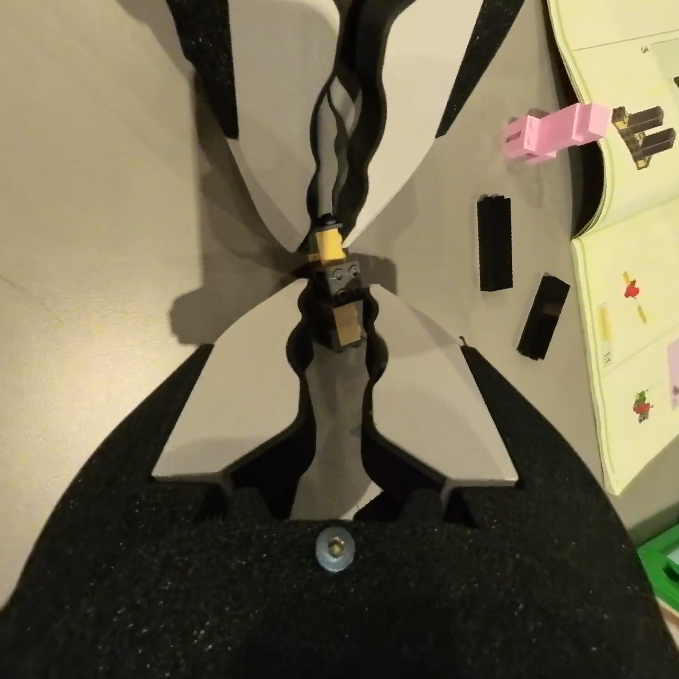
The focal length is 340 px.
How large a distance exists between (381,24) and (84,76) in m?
0.101

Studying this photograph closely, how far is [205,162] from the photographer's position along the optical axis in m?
0.127

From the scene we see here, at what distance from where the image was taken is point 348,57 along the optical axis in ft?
0.433

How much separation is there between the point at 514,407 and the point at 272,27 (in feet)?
0.341

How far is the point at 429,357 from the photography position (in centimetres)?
9.1

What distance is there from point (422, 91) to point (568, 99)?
0.158 m

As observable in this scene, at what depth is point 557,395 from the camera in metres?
0.236

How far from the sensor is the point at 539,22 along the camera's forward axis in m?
0.172

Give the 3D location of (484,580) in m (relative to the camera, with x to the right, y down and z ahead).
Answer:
(0.020, 0.032, 0.049)

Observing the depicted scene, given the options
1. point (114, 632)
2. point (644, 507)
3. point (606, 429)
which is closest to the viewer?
point (114, 632)

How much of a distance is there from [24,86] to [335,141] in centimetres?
10.8

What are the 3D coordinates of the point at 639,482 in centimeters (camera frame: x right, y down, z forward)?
(24.9, 11.6, 29.7)

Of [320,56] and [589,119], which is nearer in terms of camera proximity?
[320,56]

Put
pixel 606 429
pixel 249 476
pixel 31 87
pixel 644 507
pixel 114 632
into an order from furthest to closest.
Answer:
pixel 644 507, pixel 606 429, pixel 31 87, pixel 249 476, pixel 114 632

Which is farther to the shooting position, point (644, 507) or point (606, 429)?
point (644, 507)

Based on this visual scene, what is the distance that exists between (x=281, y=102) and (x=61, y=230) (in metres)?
0.089

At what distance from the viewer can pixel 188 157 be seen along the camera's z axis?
0.409 feet

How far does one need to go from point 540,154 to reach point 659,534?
360 mm

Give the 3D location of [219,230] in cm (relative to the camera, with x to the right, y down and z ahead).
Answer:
(-4.9, -4.5, 13.4)

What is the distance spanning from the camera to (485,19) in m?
0.087

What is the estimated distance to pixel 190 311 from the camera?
0.137m

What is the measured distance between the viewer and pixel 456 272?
18.4cm

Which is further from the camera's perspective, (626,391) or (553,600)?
(626,391)
